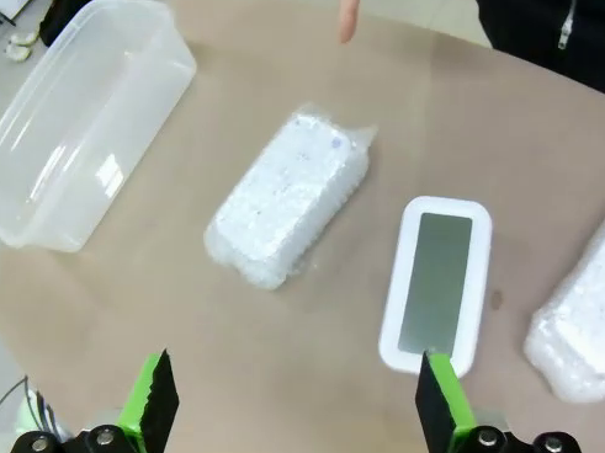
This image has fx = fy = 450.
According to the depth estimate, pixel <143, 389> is 11.2 centimetres from the camera.
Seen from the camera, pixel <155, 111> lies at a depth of 49.7 centimetres.
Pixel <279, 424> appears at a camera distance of 36.8 centimetres.
